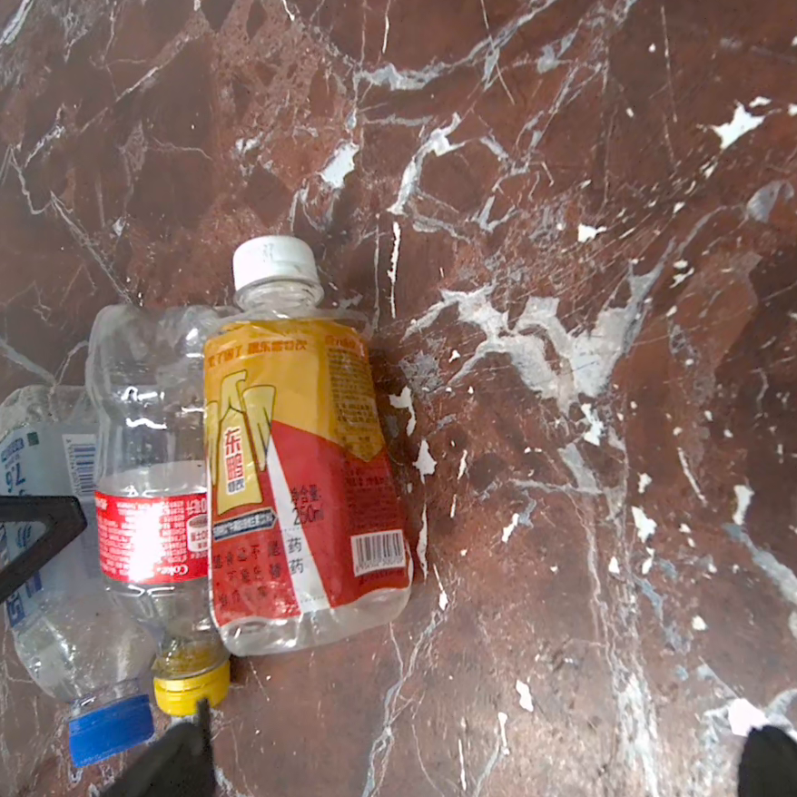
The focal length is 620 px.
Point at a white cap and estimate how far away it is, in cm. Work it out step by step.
Location: (275, 255)
Endpoints: (232, 265), (313, 258)
Apparent size = √((313 − 232)² + (265 − 258)²) = 81 px
Physical size ≈ 2.9 cm
Depth = focal length × physical size ÷ apparent size = 620 × 2.9 ÷ 81 = 22.2 cm
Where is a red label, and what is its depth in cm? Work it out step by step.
Location: (154, 536)
Endpoints: (152, 497), (152, 585)
Apparent size = 585 − 497 = 88 px
Physical size ≈ 3.2 cm
Depth = focal length × physical size ÷ apparent size = 620 × 3.2 ÷ 88 = 22.5 cm
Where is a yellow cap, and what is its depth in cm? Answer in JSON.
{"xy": [209, 686], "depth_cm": 26.1}
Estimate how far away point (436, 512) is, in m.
0.225
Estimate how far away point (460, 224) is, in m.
0.226
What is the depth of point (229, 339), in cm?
20.3
